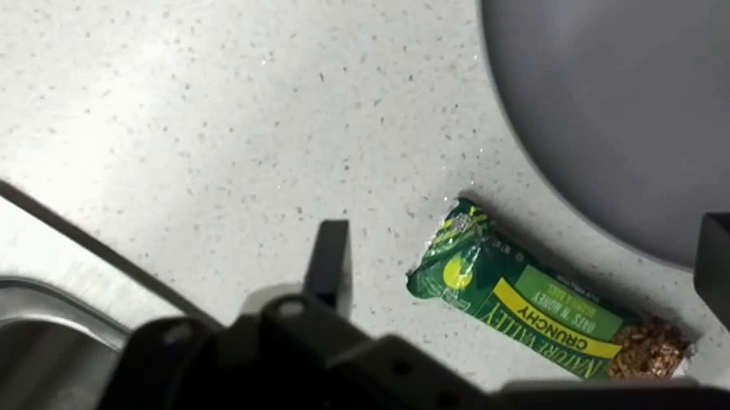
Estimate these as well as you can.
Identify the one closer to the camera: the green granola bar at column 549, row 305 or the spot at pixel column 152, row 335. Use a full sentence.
Depth-wise, of the green granola bar at column 549, row 305 and the spot at pixel column 152, row 335, the nearer is the spot at pixel column 152, row 335.
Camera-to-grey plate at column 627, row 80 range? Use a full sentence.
The camera's distance to the grey plate at column 627, row 80 comes out to 27.2 centimetres.
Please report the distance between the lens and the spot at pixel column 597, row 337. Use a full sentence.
Along the camera's viewing axis, the spot at pixel column 597, row 337 is 28.9 centimetres out.
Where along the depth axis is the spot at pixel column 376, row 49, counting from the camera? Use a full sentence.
The depth of the spot at pixel column 376, row 49 is 28.0 centimetres.
